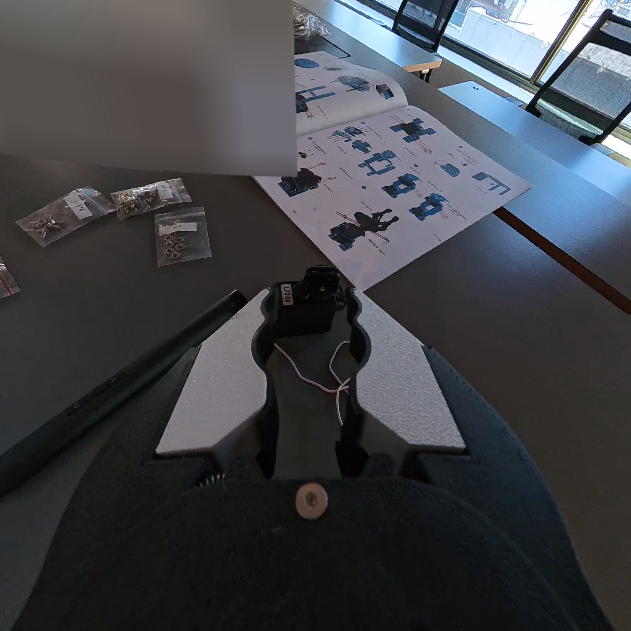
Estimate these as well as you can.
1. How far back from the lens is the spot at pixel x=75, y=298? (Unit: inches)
7.3
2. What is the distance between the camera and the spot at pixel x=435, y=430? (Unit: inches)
2.6
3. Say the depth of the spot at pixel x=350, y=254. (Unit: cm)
23.5
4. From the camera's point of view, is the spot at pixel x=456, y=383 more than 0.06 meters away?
yes
